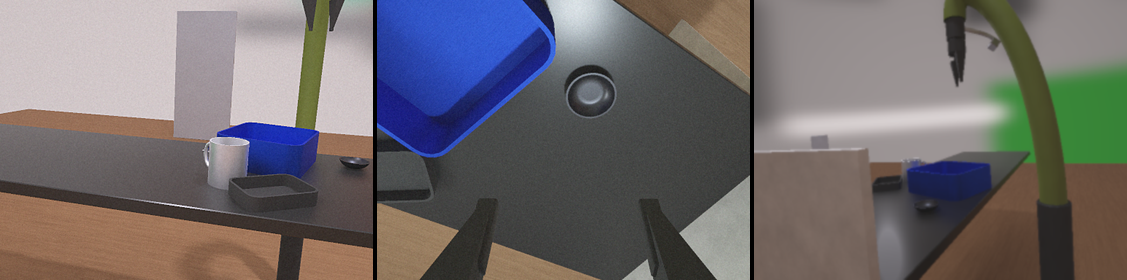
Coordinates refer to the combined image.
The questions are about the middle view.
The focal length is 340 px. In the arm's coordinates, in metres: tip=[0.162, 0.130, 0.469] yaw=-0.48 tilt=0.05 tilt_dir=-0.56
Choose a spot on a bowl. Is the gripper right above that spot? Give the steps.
Bowl: at (591, 95)
Going straight down, the gripper lands at: (552, 1)
Gap right in the picture ≈ 0.057 m
Gap up in the picture ≈ -0.145 m
Picture right, in the arm's axes = (cos(yaw), sin(yaw)) = (cos(-0.48), sin(-0.48)) = (0.887, -0.462)
Picture up, in the arm's axes = (-sin(yaw), cos(yaw)) = (0.462, 0.887)
Move = gap right * picture right + gap up * picture up = 0.057 * (0.887, -0.462) + (-0.145) * (0.462, 0.887) = (-0.016, -0.155) m
Target = tip + move = (0.162, 0.130) + (-0.016, -0.155) = (0.146, -0.025) m
Length of the move = sqrt((-0.016)^2 + (-0.155)^2) = 0.156 m
Lined up (within 0.02 m)? 0.156 >= 0.02, so no
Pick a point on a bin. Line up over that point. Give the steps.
Bin: at (454, 65)
Going straight down, the gripper lands at: (552, 1)
Gap right in the picture ≈ -0.150 m
Gap up in the picture ≈ -0.087 m
Picture right, in the arm's axes = (cos(yaw), sin(yaw)) = (cos(-0.48), sin(-0.48)) = (0.887, -0.462)
Picture up, in the arm's axes = (-sin(yaw), cos(yaw)) = (0.462, 0.887)
Move = gap right * picture right + gap up * picture up = -0.150 * (0.887, -0.462) + (-0.087) * (0.462, 0.887) = (-0.173, -0.008) m
Target = tip + move = (0.162, 0.130) + (-0.173, -0.008) = (-0.011, 0.122) m
Length of the move = sqrt((-0.173)^2 + (-0.008)^2) = 0.173 m
Lined up to begin with (within 0.02 m)? 0.173 >= 0.02, so no
